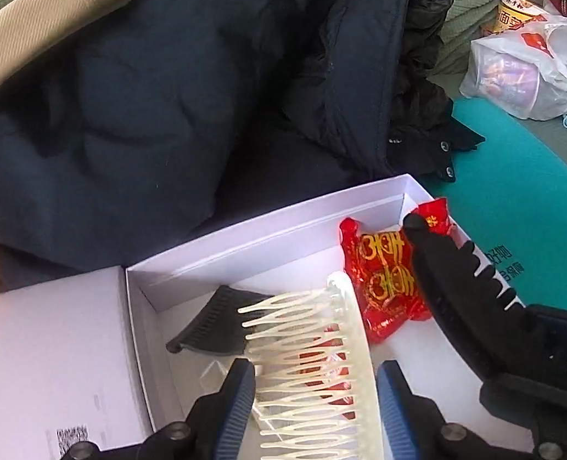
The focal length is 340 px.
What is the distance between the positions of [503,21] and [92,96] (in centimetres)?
78.7

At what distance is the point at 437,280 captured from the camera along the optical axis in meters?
0.13

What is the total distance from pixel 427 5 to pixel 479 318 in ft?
1.12

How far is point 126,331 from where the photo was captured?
184mm

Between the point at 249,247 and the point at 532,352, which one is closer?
the point at 532,352

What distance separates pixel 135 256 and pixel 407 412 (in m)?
0.20

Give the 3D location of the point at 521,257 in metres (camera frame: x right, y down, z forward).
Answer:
(0.235, 0.020, 0.277)

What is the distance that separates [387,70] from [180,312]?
9.53 inches

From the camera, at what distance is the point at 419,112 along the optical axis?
346 mm

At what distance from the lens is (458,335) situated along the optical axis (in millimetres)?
113

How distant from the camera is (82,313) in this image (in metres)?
0.19

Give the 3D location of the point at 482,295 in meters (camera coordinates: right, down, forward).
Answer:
(0.079, 0.024, 0.116)

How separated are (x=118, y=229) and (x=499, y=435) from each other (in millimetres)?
291

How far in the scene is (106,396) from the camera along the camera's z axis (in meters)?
0.15

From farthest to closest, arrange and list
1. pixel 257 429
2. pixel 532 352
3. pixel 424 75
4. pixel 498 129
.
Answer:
pixel 498 129, pixel 424 75, pixel 257 429, pixel 532 352

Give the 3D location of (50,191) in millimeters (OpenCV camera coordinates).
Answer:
(-136, -28, 163)

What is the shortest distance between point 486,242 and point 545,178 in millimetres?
183

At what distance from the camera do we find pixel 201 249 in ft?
0.79

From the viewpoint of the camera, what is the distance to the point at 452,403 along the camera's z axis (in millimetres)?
191

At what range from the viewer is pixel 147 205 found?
0.20 m

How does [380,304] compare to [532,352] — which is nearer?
[532,352]

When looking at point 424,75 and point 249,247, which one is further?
point 424,75

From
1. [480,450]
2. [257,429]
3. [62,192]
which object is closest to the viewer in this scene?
[480,450]
